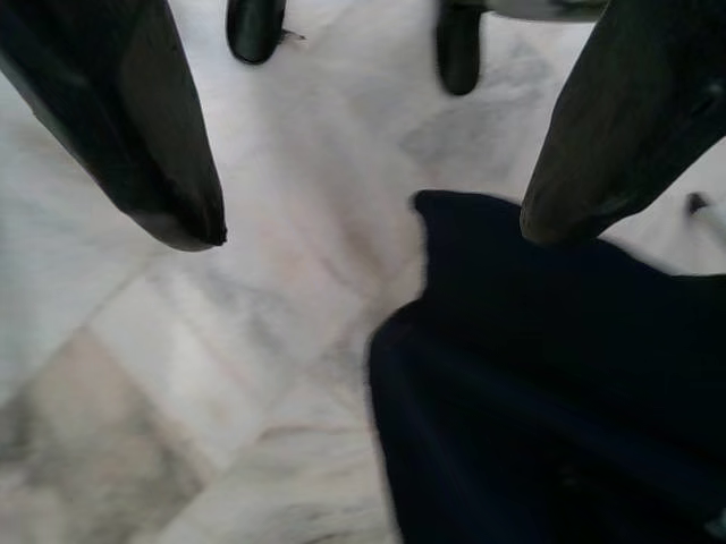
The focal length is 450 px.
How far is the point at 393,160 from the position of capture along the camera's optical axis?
64.5 cm

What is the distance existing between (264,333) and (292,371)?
7.2 centimetres

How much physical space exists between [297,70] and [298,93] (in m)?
0.029

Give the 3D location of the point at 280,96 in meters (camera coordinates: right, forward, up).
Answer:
(-0.114, 0.602, 0.241)

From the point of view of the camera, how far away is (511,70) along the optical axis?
25.61 inches

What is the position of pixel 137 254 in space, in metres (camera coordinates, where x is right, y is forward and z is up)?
(-0.311, 0.611, 0.030)

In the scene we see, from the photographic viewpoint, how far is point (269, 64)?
23.31 inches

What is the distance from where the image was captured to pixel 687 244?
783mm

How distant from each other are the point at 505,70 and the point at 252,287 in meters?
0.480

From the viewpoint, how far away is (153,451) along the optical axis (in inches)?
26.43

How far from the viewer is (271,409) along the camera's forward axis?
69.2cm

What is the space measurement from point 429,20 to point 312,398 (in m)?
0.573

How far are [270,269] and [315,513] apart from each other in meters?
0.438

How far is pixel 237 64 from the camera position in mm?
585

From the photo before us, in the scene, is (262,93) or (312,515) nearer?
(262,93)

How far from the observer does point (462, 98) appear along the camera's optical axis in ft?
2.118

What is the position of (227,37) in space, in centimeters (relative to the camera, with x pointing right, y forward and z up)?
(-17.8, 57.6, 30.7)

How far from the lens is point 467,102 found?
649 millimetres

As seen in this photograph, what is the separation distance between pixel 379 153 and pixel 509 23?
26.2cm
